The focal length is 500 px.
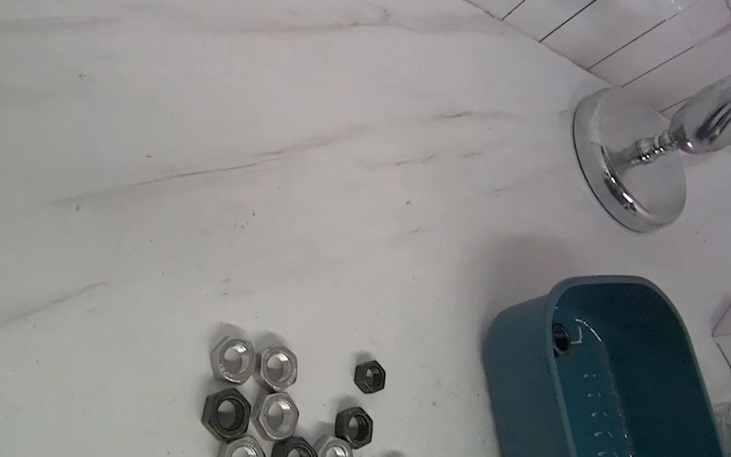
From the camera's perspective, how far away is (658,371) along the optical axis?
44.6cm

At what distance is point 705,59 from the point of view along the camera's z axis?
2.041 ft

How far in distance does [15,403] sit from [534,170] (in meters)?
0.458

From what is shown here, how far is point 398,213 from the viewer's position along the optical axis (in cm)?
39.2

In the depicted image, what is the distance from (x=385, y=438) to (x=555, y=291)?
0.476ft

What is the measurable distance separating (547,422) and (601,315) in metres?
0.140

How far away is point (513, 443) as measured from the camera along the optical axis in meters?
0.370

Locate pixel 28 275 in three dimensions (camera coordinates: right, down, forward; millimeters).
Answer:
(-171, 23, 222)

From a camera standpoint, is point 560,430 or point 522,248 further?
point 522,248

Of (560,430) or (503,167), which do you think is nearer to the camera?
(560,430)

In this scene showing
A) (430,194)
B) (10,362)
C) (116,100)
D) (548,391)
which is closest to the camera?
(10,362)

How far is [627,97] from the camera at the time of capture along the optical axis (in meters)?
0.607

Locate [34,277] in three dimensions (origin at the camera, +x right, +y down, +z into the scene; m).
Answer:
(-0.169, 0.024, 0.224)

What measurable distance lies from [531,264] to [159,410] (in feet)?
1.092

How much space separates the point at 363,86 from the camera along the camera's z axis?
41.1 cm

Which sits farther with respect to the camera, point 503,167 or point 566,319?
point 503,167

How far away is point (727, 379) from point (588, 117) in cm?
28.2

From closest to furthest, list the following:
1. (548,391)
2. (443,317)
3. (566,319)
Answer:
(548,391) < (443,317) < (566,319)

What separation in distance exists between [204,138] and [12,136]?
113 millimetres

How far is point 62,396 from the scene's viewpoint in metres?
0.218

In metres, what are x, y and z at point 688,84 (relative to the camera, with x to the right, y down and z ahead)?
(0.348, -0.152, 0.657)

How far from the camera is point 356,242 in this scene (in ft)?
1.178

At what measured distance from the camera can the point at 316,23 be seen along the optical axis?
0.399 meters
